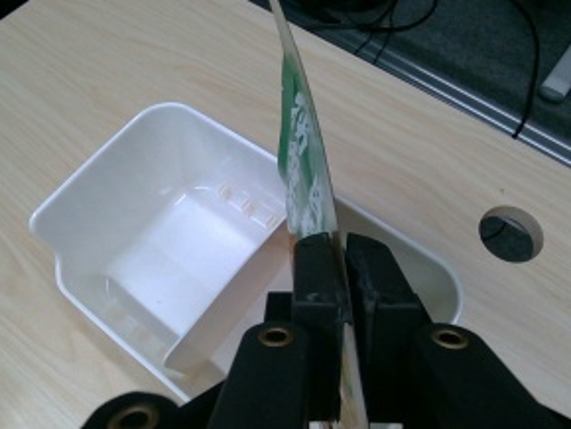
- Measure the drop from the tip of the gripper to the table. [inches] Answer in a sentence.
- The fingertips are 8.2 inches off the table.
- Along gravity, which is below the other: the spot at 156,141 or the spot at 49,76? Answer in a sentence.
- Of the spot at 156,141 and the spot at 49,76, the spot at 49,76 is lower.
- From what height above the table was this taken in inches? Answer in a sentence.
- The camera is 12.3 inches above the table.
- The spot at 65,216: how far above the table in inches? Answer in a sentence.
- Measured up from the table, the spot at 65,216 is at 3.0 inches.
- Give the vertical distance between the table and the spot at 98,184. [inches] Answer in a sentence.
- Relative to the table, the height of the spot at 98,184 is 3.0 inches.
